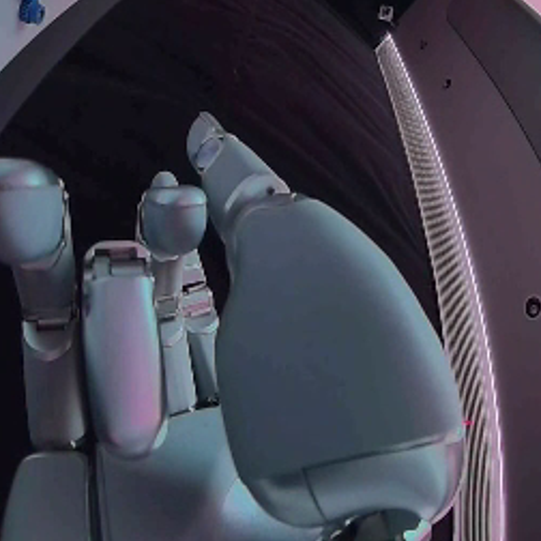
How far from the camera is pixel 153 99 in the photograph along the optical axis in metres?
0.76

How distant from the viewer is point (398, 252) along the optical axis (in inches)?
51.07

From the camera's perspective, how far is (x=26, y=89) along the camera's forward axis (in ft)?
0.79

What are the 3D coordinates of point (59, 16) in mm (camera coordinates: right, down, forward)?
(-252, -242, 231)

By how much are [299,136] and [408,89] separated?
5.215 ft

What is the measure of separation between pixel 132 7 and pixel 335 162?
993 millimetres

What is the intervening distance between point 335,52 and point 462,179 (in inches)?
44.43

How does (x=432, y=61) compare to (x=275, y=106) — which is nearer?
(x=275, y=106)

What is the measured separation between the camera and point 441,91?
5.815ft

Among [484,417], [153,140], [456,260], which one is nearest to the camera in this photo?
[153,140]

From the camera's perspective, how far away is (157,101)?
0.76 meters

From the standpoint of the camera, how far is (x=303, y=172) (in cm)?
106.2

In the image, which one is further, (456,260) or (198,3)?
(456,260)

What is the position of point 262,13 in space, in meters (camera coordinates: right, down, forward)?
(-0.021, -1.182, 1.403)

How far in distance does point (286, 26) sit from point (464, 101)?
124.0 cm

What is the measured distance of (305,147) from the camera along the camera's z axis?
113.3 centimetres

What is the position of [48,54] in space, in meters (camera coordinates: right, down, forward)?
(-0.279, -0.215, 0.253)

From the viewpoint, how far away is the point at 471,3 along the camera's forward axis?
1593mm

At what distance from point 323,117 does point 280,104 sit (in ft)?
0.94

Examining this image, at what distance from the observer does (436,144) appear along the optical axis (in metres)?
1.71

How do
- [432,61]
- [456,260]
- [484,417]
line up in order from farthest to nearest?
[432,61] → [456,260] → [484,417]

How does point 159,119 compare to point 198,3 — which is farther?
point 198,3

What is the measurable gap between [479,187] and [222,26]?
149.9 cm
